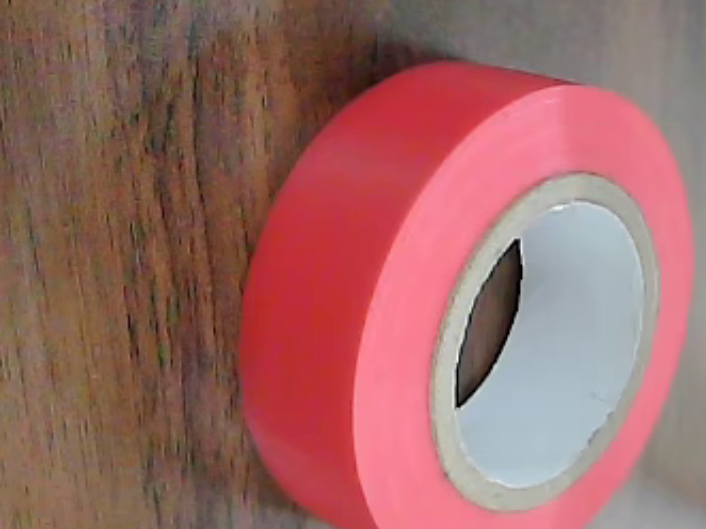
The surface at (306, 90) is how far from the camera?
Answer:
119mm.
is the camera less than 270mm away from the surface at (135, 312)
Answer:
Yes.
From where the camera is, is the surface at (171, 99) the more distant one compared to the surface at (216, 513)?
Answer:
No.
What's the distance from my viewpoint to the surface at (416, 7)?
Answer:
127mm.
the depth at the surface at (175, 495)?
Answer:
123mm.
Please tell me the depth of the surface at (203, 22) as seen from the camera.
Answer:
107mm.
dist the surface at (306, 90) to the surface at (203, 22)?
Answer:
18mm.
